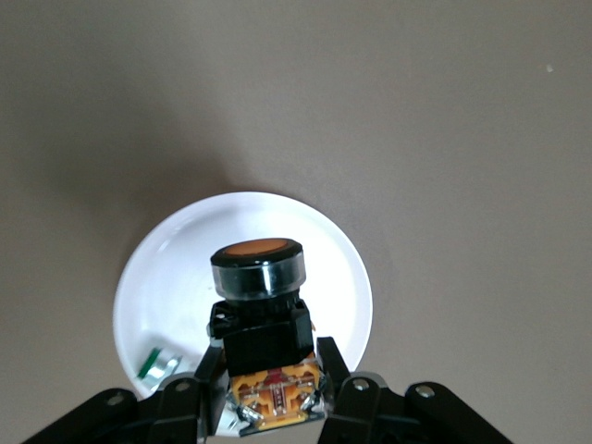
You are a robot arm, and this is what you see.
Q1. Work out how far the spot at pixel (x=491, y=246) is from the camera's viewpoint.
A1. Close to 11.8 in.

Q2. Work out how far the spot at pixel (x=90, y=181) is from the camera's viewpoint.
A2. Close to 9.6 in.

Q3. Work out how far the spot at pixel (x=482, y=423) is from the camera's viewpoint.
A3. Close to 3.7 in.

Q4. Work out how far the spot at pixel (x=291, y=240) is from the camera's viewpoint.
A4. Close to 5.5 in.

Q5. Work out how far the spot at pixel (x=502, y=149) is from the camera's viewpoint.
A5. Close to 11.4 in.

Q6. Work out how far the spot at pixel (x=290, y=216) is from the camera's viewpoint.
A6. Close to 10.3 in.

